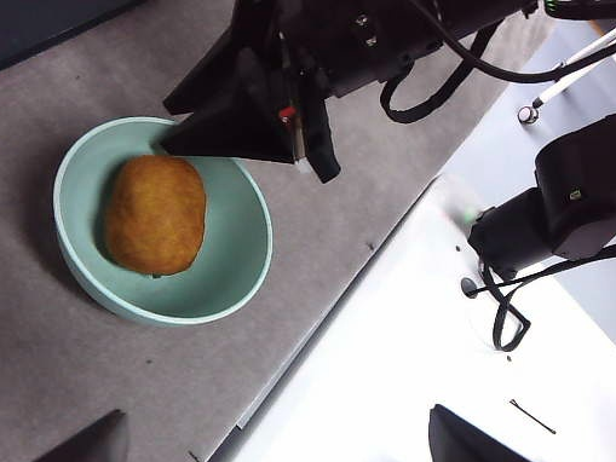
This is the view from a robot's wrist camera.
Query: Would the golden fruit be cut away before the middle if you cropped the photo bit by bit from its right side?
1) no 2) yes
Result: 1
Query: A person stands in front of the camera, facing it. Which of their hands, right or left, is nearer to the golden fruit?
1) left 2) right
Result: 2
